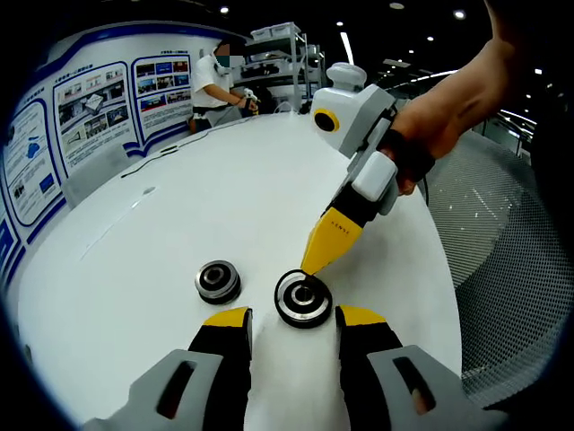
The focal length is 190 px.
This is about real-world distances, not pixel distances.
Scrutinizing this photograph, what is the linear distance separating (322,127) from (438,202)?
24.2 centimetres

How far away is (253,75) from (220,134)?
6.018 feet

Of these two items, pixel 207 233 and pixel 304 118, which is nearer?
pixel 207 233

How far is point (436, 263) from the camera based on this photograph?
16.7 centimetres

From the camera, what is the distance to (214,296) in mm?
143

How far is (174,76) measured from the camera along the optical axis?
158.8cm

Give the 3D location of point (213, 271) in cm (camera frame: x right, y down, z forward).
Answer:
(-7.1, 4.7, 16.1)

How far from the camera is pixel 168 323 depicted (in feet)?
0.432

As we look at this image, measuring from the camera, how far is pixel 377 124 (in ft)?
0.441

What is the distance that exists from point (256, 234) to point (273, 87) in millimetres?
2738

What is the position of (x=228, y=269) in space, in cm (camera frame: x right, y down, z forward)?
(-5.8, 4.6, 16.5)

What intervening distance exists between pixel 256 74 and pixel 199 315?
107.75 inches

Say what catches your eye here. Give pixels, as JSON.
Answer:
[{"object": "dark rubber ring", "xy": [280, 303]}]

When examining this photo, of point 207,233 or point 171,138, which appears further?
point 171,138

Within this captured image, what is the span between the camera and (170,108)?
69.99 inches

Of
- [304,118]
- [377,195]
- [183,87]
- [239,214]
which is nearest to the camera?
[377,195]

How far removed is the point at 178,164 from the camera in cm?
52.3

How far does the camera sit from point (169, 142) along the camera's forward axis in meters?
1.973
